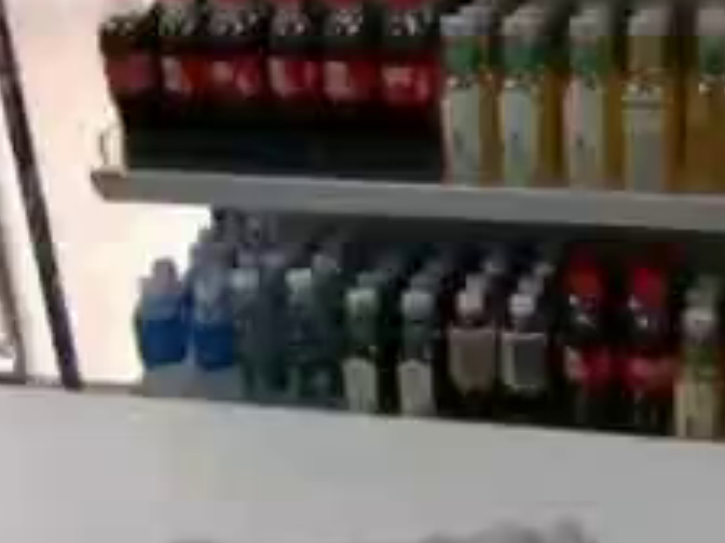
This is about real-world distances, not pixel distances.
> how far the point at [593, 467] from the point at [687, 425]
0.8 m
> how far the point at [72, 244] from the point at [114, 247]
0.1 m
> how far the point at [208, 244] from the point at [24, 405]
1.1 m
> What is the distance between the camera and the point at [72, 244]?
2.3 m
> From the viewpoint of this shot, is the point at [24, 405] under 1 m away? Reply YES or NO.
YES
